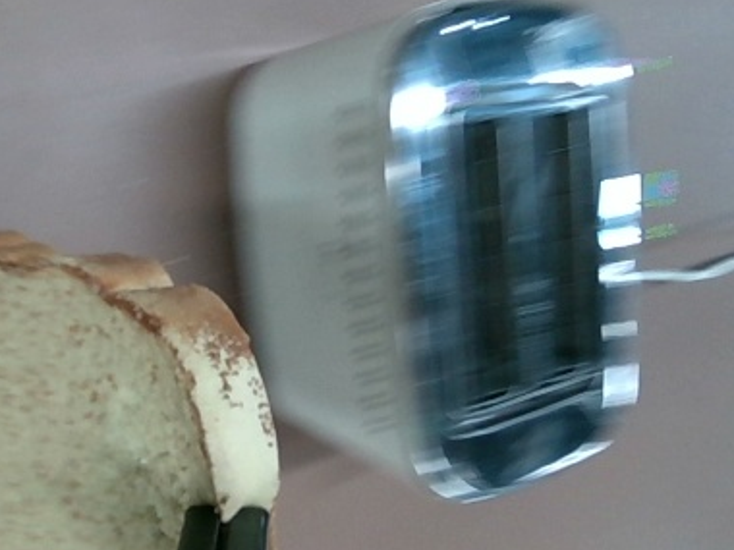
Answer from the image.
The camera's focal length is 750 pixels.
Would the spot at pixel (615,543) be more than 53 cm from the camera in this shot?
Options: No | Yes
Yes
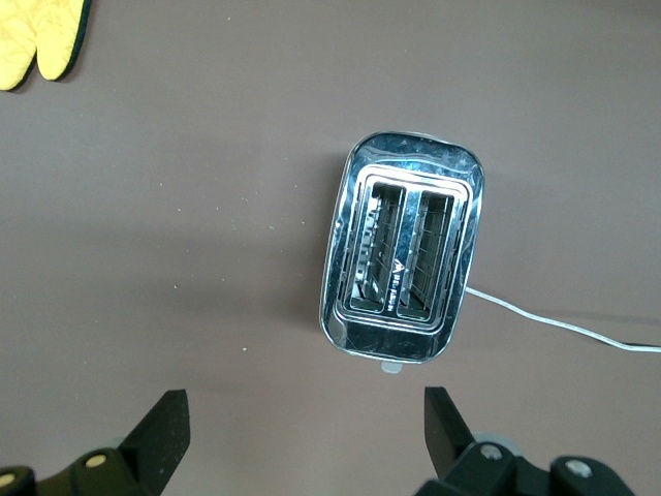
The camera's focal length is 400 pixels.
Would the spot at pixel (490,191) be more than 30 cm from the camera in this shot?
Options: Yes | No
Yes
